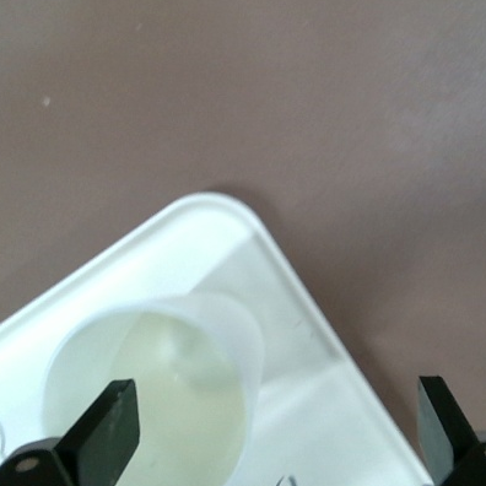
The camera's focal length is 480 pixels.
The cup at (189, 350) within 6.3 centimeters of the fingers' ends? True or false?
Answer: False
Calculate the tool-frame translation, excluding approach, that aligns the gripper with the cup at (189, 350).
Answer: Left 5.0 centimeters, then down 2.1 centimeters
